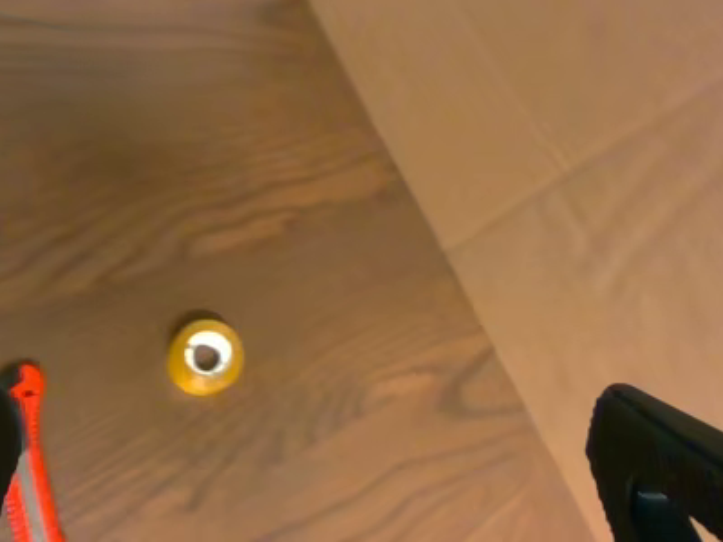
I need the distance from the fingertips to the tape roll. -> about 38.4 cm
